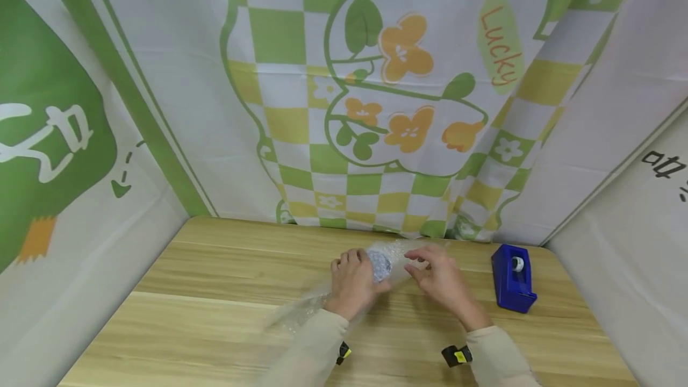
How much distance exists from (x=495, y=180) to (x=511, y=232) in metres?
0.27

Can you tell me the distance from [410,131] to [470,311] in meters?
0.33

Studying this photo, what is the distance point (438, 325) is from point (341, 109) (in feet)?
1.64

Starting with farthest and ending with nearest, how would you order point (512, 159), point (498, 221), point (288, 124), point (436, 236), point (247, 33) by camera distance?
point (436, 236) → point (498, 221) → point (512, 159) → point (288, 124) → point (247, 33)

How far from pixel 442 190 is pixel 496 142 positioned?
0.504ft

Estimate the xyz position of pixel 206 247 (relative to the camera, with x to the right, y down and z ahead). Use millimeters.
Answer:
(-363, 152, 654)

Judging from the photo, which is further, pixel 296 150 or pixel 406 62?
pixel 296 150

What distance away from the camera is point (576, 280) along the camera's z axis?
64.2 cm

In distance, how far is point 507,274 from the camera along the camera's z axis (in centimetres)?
59.5

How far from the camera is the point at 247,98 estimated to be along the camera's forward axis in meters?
0.42

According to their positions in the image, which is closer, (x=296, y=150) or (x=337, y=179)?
(x=296, y=150)

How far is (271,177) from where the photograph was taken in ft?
1.93

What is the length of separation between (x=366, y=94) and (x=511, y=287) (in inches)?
21.13

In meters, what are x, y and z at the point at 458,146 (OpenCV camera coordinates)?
(0.197, -0.096, 0.491)

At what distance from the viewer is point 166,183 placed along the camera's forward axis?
2.032 ft

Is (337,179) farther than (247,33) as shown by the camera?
Yes

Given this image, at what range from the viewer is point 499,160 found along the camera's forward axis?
1.823ft

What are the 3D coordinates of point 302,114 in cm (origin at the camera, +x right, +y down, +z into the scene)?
(-8.4, -14.6, 44.1)

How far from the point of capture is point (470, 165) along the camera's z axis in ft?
1.98

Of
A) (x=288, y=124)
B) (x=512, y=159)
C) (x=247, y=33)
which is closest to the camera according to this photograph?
(x=247, y=33)

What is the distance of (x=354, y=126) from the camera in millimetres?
451

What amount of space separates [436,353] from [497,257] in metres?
0.30

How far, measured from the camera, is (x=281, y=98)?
421 millimetres
